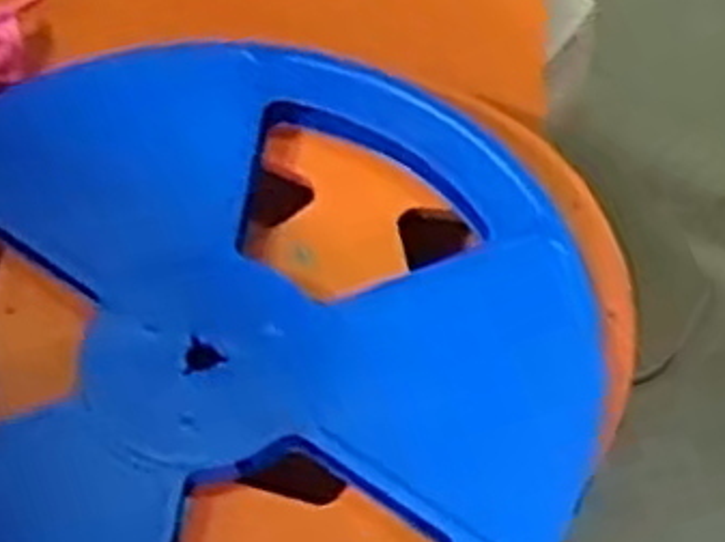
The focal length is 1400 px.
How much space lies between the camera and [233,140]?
25.62 inches

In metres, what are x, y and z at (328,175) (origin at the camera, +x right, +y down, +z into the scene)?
(-0.015, -0.043, 0.651)

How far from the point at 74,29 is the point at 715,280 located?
0.624 meters

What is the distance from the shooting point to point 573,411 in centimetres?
57.3

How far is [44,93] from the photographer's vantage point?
2.135 feet

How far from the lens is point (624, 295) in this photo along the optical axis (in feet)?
2.006

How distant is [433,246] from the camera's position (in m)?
0.646

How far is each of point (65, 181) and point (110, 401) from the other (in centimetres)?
11.5

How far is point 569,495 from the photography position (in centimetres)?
55.4

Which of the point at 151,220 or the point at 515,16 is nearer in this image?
the point at 151,220

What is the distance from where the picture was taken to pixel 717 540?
3.537 feet

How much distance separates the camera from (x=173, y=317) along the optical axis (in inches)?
23.32

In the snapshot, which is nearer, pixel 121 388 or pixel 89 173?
pixel 121 388

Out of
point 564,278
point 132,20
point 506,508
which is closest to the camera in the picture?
point 506,508

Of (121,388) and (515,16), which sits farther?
(515,16)

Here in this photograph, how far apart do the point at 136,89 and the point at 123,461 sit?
183 millimetres

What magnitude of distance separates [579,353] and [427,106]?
139 mm

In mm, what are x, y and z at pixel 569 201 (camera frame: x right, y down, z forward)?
(94, -32, 638)

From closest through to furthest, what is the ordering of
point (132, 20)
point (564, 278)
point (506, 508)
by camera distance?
point (506, 508)
point (564, 278)
point (132, 20)

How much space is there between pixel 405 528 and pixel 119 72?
0.250 metres

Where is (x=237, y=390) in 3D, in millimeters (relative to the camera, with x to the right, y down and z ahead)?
(-51, 49, 579)

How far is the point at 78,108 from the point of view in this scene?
649mm

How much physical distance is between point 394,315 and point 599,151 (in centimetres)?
65.0
